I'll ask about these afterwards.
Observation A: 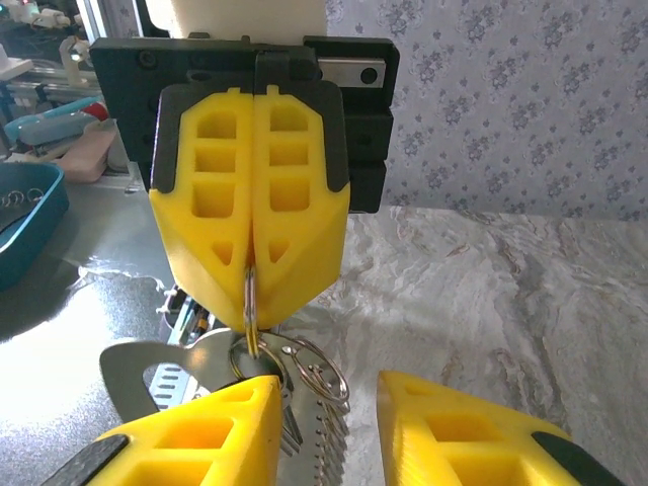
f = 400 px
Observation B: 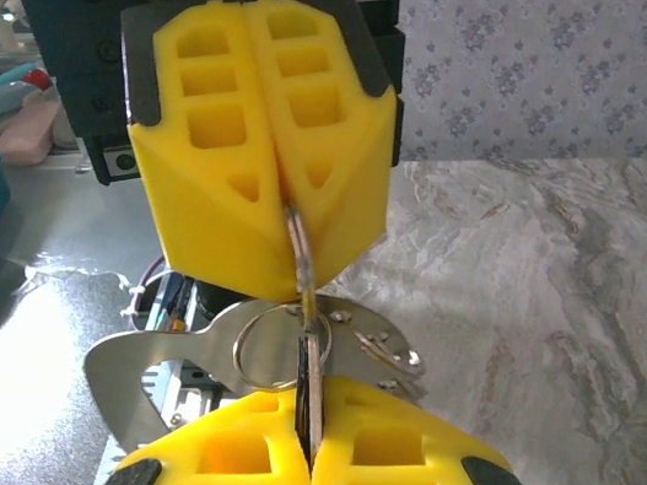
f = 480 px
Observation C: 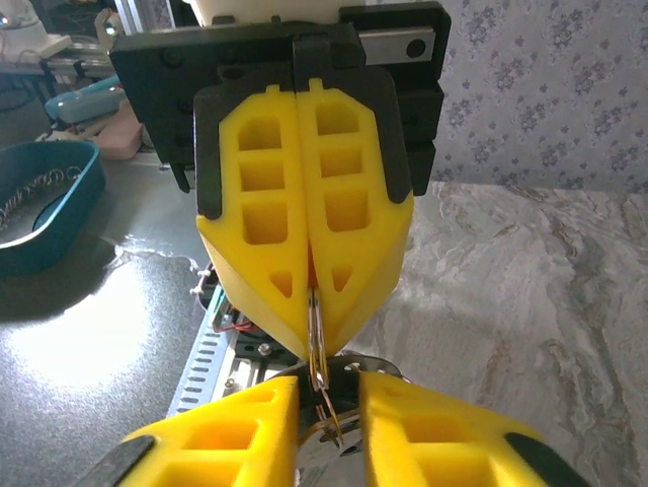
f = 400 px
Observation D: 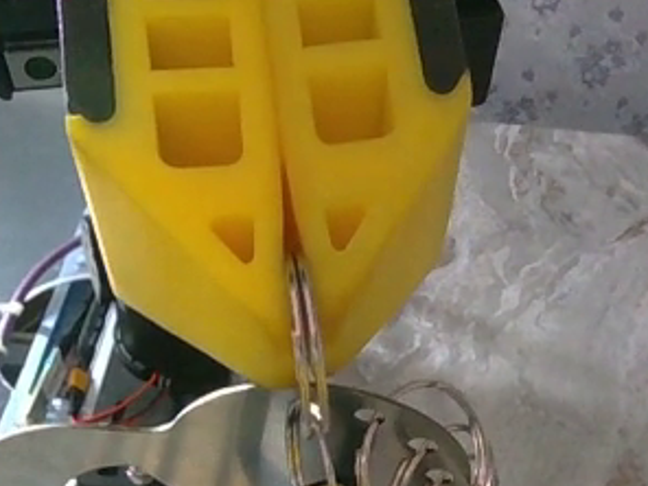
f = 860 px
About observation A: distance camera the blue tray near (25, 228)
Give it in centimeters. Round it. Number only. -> 51
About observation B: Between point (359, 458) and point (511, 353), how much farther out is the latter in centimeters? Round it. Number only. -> 38
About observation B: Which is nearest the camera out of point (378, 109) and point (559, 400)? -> point (378, 109)
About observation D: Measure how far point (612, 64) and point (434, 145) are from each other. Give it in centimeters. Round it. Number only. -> 67
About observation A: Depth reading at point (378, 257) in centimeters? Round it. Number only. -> 60
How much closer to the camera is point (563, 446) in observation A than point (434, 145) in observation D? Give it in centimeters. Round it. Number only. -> 5
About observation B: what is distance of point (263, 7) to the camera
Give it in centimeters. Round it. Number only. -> 10
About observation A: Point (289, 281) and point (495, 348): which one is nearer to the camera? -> point (289, 281)
